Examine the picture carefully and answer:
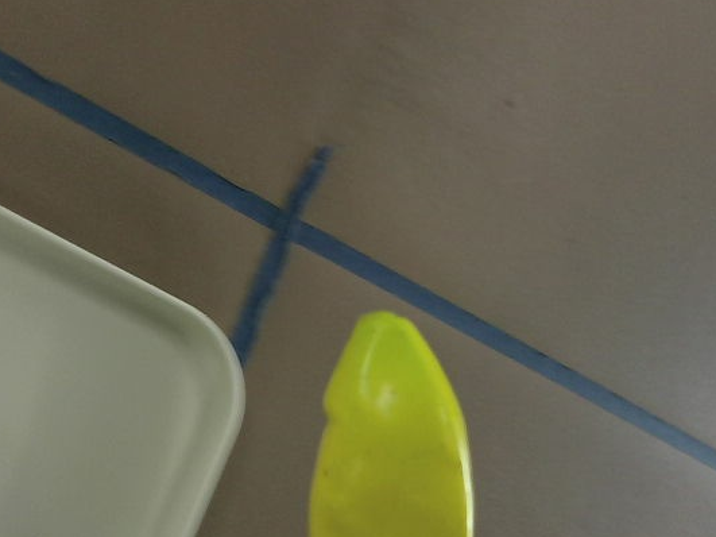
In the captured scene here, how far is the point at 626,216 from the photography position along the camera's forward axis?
1.109ft

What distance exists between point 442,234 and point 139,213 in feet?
0.437

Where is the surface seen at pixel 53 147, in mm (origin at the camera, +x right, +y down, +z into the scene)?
(-111, -44, 225)

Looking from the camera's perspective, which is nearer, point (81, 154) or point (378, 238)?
point (81, 154)

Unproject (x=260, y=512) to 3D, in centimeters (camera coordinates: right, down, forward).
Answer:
(-3.8, 9.6, 24.2)

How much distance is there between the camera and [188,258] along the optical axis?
24.1 centimetres

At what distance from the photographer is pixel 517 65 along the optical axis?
31.7 cm

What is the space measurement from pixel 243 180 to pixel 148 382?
0.088m

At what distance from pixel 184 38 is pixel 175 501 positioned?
17.8 cm

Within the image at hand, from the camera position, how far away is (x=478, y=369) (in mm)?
290

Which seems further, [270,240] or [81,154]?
[270,240]

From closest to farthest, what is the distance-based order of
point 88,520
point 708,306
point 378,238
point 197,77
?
point 88,520, point 197,77, point 378,238, point 708,306

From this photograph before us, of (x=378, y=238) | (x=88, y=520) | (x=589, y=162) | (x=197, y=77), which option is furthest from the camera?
(x=589, y=162)

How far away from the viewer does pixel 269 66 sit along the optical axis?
0.864ft

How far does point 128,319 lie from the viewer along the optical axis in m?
0.226

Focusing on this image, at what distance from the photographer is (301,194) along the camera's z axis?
264 millimetres

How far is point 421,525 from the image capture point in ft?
0.402

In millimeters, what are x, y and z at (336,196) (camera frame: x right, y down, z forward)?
(-9, -31, 270)

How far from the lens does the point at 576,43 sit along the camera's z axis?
0.335 m

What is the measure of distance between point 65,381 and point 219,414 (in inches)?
2.18

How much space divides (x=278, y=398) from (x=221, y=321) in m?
0.039

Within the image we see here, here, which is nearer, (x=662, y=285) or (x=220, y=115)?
(x=220, y=115)

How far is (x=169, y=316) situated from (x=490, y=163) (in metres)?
0.167
